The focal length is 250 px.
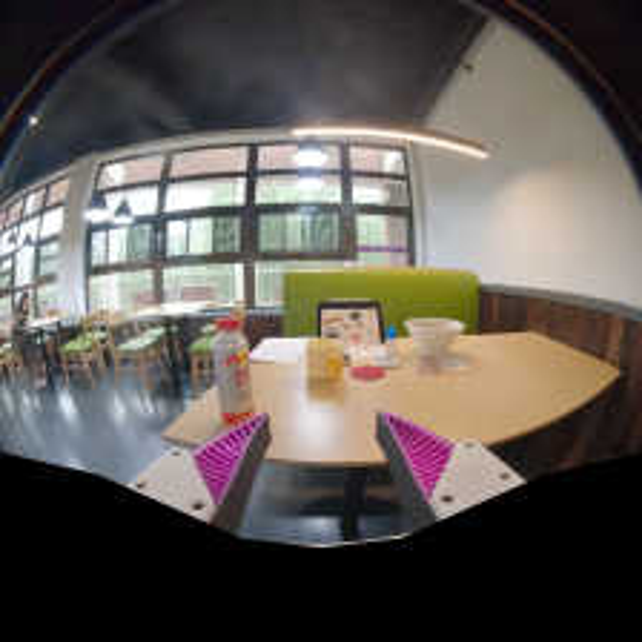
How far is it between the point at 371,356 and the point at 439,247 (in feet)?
7.78

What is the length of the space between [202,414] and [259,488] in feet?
3.03

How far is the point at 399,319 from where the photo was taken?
147.4cm

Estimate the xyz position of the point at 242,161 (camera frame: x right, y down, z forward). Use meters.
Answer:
(-1.113, -2.182, 2.830)

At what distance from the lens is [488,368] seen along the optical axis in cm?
57.0

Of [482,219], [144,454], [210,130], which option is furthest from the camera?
[210,130]

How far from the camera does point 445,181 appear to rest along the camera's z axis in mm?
2143

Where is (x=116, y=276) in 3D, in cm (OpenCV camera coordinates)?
(-297.0, -61.9, 261.4)

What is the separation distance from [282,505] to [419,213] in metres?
3.50

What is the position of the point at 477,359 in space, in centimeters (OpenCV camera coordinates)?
(46.7, 12.1, 64.6)

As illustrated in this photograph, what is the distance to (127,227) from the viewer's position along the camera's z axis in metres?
2.52

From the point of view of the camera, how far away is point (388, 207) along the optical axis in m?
3.20

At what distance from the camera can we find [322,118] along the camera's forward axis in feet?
8.15

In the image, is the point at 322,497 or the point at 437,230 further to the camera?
the point at 437,230

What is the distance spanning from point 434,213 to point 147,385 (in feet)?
11.64

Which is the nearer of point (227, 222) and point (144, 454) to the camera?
point (144, 454)

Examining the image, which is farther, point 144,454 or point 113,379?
point 113,379

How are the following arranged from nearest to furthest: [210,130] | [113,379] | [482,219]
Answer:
[482,219] → [113,379] → [210,130]

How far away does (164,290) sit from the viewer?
2944mm

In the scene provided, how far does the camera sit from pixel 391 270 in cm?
145.5

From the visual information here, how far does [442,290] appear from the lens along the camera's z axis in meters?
1.45

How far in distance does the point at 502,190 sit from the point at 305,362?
5.737ft

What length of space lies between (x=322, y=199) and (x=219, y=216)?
4.624ft
